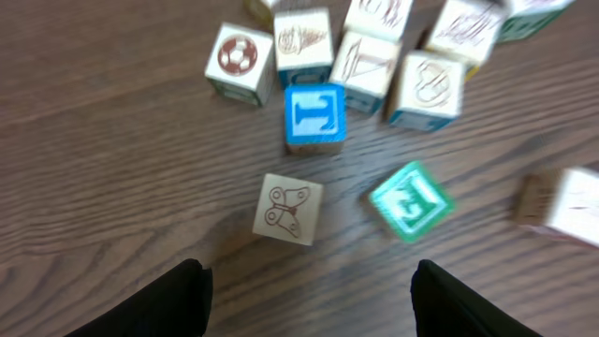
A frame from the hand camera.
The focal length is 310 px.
Query: To make the butterfly cube located at (287, 208) bump the green-faced cube located at (410, 200) by a sideways shove, should the shove go rightward or leftward, as the camera sees it?
[a] leftward
[b] rightward
Result: b
Query: If the blue-faced cube located at (314, 118) rolls and bumps the green-faced cube located at (410, 200), does the green-faced cube located at (410, 200) get pushed right or left as the camera sees it?
[a] left
[b] right
Result: b
Query: If the image is revealed gradually from the bottom up, which of the green-faced cube located at (410, 200) or the blue-faced cube located at (314, 118) appears last?
[a] the blue-faced cube
[b] the green-faced cube
Result: a
